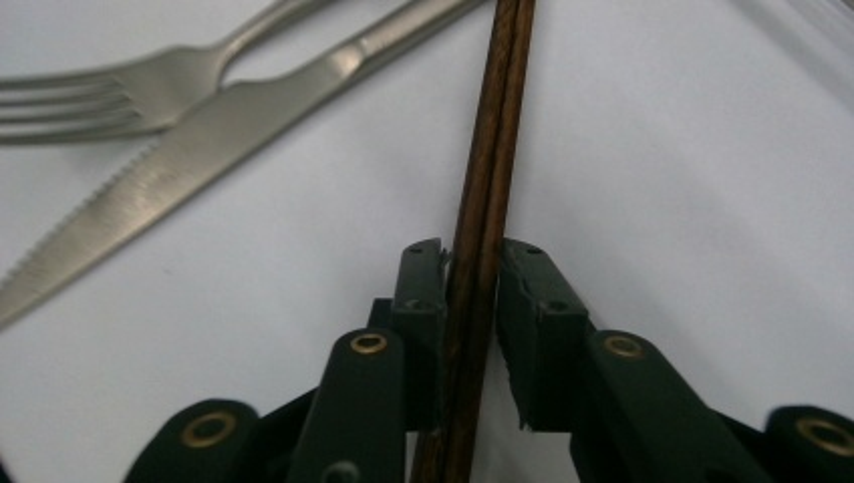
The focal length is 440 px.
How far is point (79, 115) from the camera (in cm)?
11.9
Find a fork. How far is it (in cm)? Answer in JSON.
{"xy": [125, 99], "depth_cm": 12.0}
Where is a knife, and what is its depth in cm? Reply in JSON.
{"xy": [244, 115], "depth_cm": 12.0}
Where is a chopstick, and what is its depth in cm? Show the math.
Position in the image: (446, 445)
Edge pixels: (455, 238), (500, 246)
Span in pixels = √((500 − 455)² + (246 − 238)²) = 46 px
Actual span ≈ 1.0 cm
Depth = focal length × actual span / span in pixels = 440 × 1.0 / 46 = 9.6 cm
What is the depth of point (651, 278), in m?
0.115
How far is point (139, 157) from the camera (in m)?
0.117
